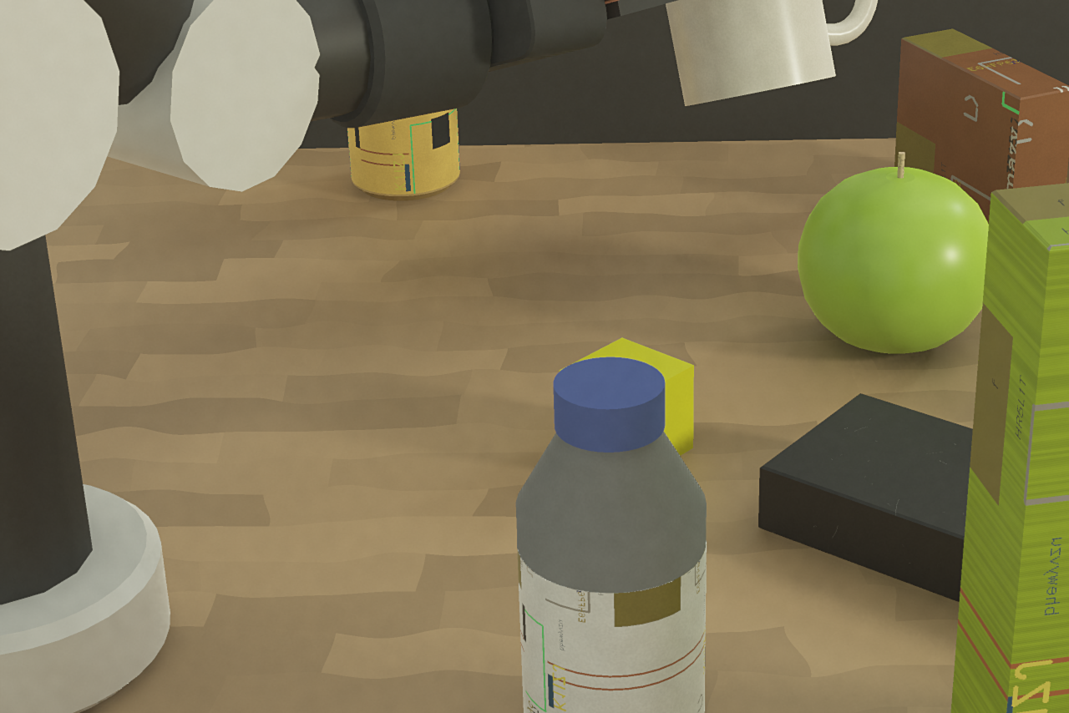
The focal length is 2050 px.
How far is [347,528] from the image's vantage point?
721 mm

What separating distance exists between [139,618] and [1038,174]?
1.505 ft

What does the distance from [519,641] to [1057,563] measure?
198 mm

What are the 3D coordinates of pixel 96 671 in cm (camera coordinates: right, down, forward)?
(-13.3, 9.6, 62.4)

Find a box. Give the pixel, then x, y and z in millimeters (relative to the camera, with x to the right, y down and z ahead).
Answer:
(980, 116), at (196, -106, 905)

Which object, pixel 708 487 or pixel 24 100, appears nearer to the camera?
pixel 24 100

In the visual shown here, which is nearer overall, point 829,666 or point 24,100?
point 24,100

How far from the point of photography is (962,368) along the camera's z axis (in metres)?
0.815

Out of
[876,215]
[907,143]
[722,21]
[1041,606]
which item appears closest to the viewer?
[1041,606]

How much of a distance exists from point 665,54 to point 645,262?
1.330 ft

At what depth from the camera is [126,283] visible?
0.910m

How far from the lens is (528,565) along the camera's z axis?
562mm

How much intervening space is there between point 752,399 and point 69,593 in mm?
289

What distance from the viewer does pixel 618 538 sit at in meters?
0.544

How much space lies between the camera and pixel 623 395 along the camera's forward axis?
543 mm

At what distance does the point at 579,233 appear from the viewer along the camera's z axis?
3.098ft

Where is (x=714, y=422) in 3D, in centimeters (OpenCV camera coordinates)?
(6.9, 2.5, 78.1)

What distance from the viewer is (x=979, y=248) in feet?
2.606
